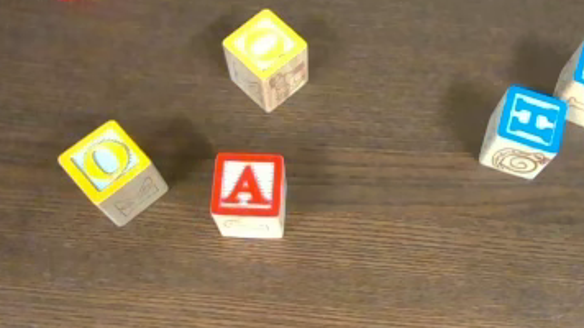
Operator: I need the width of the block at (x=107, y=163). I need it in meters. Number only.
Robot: 0.041
